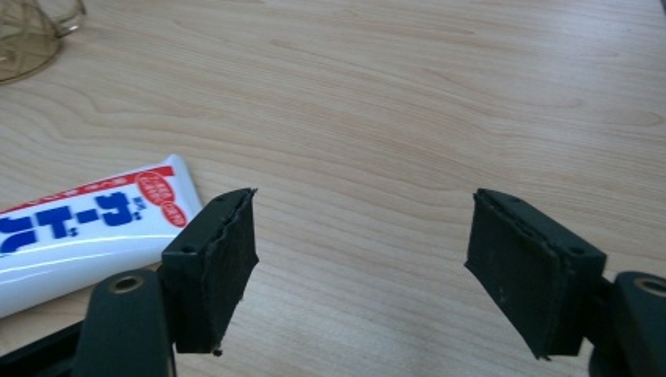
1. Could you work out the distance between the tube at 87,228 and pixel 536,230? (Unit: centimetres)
16.0
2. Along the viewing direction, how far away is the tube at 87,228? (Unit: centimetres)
14.0
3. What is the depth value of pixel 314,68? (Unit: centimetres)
23.7
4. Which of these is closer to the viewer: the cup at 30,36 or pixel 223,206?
pixel 223,206
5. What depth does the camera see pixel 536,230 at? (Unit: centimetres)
7.5
